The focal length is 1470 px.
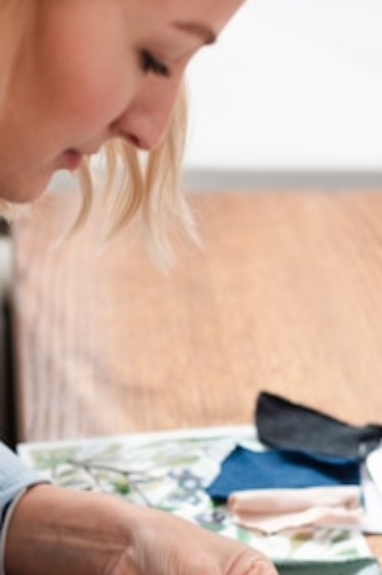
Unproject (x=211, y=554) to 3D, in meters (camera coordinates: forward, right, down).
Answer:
(1.02, 0.01, 0.19)

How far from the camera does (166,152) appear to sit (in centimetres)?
108

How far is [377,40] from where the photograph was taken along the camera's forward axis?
6.54ft

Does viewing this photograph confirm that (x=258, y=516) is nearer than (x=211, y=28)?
No

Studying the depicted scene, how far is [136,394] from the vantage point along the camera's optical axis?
4.20 feet

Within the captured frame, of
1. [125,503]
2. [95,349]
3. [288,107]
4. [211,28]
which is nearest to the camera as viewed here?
[211,28]

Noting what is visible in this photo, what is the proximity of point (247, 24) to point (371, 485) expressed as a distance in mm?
992

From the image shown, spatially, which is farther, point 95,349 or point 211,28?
point 95,349

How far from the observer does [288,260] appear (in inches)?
58.3

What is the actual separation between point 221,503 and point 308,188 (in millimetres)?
605

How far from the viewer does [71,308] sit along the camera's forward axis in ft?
4.55

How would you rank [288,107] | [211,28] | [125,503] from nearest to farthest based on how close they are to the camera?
1. [211,28]
2. [125,503]
3. [288,107]

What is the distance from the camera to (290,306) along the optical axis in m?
1.41

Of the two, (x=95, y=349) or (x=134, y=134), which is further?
(x=95, y=349)

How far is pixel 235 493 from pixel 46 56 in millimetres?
473

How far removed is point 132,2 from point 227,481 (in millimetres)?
491

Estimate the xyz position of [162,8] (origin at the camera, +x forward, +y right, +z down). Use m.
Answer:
(0.79, -0.02, -0.15)

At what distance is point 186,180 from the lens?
64.5 inches

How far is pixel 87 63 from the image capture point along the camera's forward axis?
2.58 ft

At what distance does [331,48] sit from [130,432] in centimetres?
89

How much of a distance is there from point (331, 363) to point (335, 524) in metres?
0.23

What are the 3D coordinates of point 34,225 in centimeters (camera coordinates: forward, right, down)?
(150, -16, -6)

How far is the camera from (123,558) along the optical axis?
1.04 metres
